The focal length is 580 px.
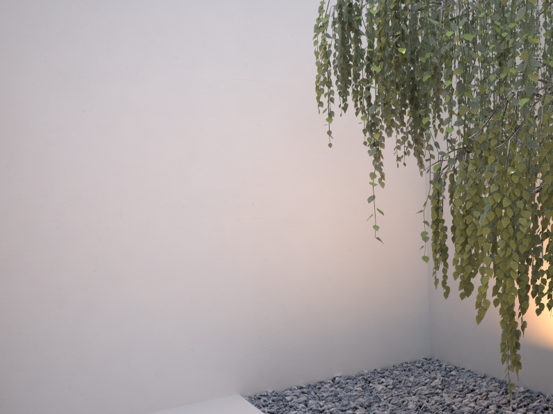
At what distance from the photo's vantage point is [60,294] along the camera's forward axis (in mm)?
3645

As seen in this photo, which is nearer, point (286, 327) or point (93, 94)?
point (93, 94)

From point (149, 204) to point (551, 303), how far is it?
2800mm

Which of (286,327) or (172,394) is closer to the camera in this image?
(172,394)

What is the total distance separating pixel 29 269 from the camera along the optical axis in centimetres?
361

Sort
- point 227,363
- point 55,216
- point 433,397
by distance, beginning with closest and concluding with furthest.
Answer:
point 433,397 → point 55,216 → point 227,363

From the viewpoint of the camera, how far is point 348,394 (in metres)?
3.67

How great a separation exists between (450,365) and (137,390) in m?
2.05

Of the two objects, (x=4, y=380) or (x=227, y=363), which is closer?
(x=4, y=380)

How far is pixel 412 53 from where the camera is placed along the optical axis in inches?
82.8

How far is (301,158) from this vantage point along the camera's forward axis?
4121 mm

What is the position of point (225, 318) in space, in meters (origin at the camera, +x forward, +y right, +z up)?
(3.92, -0.30, -0.71)

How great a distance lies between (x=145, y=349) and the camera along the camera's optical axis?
3765 millimetres

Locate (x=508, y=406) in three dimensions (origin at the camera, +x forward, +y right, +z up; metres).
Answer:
(3.14, 1.32, -1.16)

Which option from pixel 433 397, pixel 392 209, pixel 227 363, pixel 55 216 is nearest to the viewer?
pixel 433 397

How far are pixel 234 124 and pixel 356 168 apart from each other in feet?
2.86

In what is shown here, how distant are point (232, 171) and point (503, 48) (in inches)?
102

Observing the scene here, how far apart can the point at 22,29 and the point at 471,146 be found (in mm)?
2710

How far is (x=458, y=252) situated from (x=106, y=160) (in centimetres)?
270

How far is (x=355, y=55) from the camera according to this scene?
2.31 metres

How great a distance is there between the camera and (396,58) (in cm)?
186

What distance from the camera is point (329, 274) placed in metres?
4.16

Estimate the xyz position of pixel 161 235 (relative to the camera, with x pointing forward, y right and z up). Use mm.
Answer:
(3822, -648, -180)
